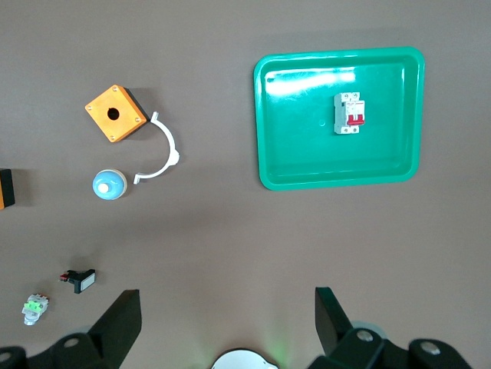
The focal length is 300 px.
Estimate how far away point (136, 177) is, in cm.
60.5
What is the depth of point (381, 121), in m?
0.616
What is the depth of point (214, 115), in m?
0.601
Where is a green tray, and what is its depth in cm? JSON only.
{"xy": [337, 173], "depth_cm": 63.0}
